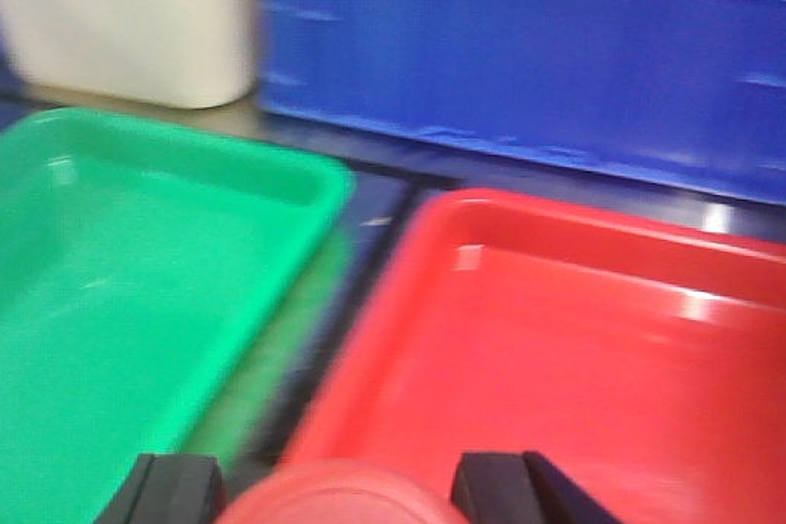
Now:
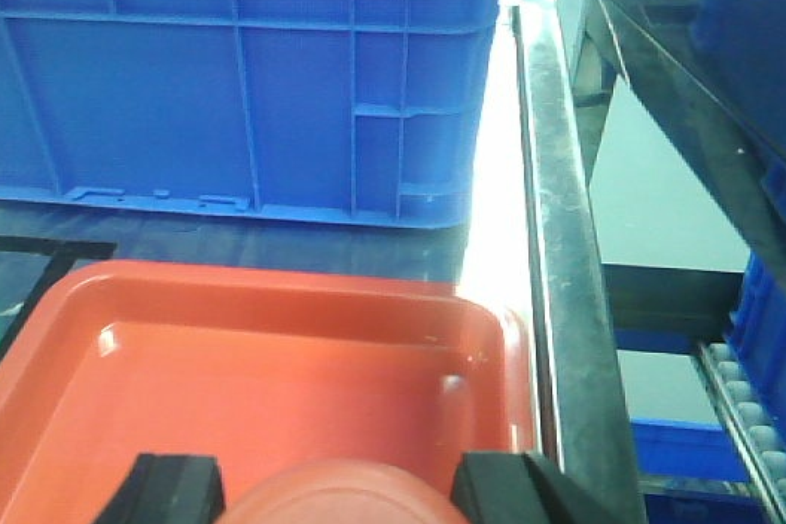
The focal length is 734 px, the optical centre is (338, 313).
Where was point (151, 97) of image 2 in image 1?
[534, 46]
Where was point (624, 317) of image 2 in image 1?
out of view
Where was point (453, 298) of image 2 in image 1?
out of view
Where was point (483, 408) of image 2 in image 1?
out of view
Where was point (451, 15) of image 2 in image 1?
out of view
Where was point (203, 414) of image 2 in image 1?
[567, 335]
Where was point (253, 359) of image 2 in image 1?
[609, 296]
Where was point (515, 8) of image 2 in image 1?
out of view
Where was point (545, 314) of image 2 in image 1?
out of view
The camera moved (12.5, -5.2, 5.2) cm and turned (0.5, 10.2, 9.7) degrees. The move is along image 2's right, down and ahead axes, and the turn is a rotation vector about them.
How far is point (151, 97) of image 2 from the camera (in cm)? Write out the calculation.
Match in image 1: (534, 46)
Lens distortion: small
Without the rotation = (534, 46) rotated by (-0.5, -10.2, -9.7) degrees = (354, 42)
Parallax in x = 354 - 151 = 203 px
Pixels from centre = 354 - 338 = 16 px
Depth = (focal length * move right - pixels from centre * move ahead) / parallax = (734 * 12.5 - 16 * 5.2) / 203 = (9175 - 83.2) / 203 = 9091.8 / 203 = 44.8 cm
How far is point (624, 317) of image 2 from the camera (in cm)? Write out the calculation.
Match in image 1: out of view, so can't triangulate
Estimated depth: about 92.8 cm
